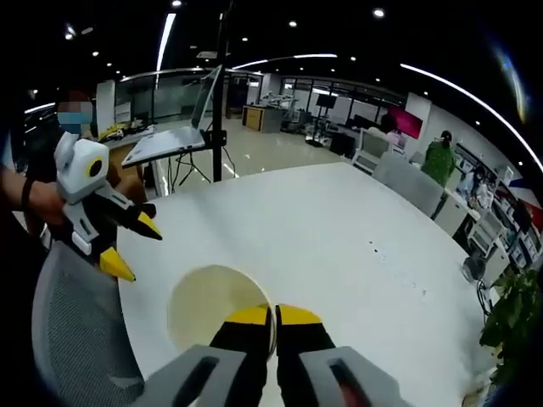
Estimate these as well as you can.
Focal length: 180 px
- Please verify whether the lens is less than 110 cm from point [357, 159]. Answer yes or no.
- No
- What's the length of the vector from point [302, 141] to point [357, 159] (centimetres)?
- Around 286.7 cm
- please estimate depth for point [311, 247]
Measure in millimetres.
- Around 425 mm
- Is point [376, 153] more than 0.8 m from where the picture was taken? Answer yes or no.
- Yes
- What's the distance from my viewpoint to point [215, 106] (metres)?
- Around 0.531 m
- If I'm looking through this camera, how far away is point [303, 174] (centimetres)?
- Around 77.4 cm
